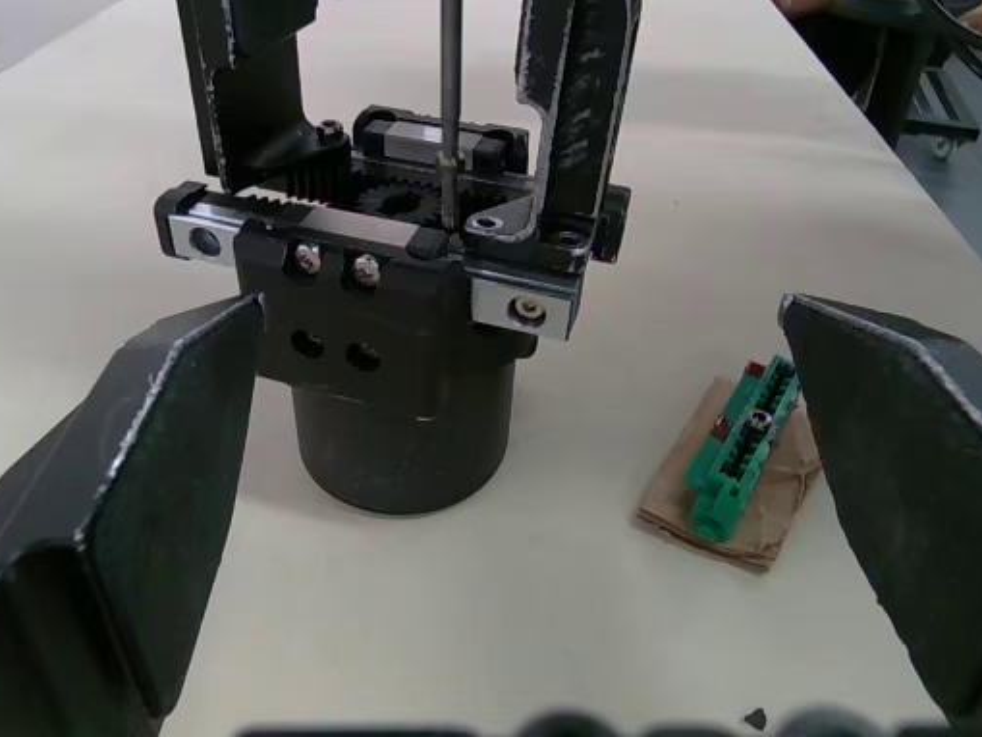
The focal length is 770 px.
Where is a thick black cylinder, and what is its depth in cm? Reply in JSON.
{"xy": [382, 462], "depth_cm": 14.5}
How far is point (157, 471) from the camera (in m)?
0.068
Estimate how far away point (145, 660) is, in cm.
6.5
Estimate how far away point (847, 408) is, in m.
0.084
